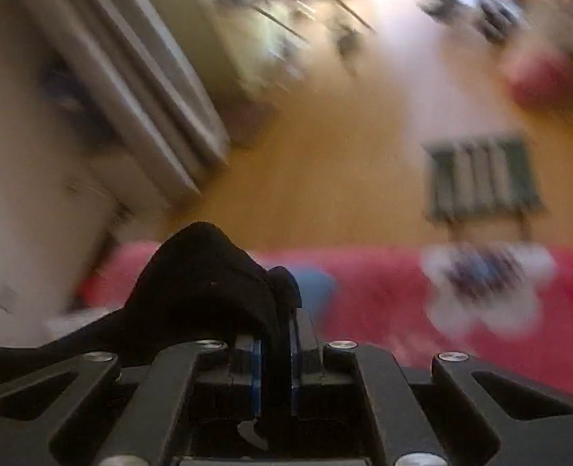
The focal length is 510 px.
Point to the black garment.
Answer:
(208, 284)

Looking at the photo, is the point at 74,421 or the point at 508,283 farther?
the point at 508,283

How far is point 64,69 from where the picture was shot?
1.624m

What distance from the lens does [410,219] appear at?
1.623 m

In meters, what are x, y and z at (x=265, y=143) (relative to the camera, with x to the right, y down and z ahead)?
(-0.089, -0.375, 2.130)

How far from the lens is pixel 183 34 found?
199.8 cm

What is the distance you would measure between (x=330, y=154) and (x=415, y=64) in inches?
22.95

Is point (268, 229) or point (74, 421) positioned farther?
point (268, 229)

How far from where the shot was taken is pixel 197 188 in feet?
6.547

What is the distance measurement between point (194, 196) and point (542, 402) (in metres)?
1.942

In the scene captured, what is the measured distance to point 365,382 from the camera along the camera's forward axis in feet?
0.269

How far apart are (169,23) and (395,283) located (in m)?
1.578

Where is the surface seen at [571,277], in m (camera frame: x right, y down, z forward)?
(0.484, 0.082, 0.770)

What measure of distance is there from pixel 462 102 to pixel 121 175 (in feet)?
4.395

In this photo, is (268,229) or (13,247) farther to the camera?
(268,229)

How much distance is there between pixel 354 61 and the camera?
2247 mm

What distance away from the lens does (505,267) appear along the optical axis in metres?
0.835

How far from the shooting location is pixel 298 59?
7.832 feet
